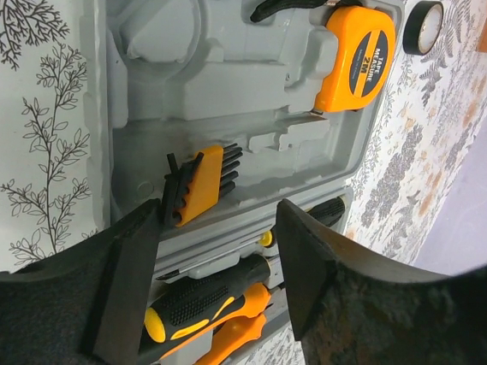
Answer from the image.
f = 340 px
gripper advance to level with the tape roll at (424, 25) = 17 cm
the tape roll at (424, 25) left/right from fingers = 16 cm right
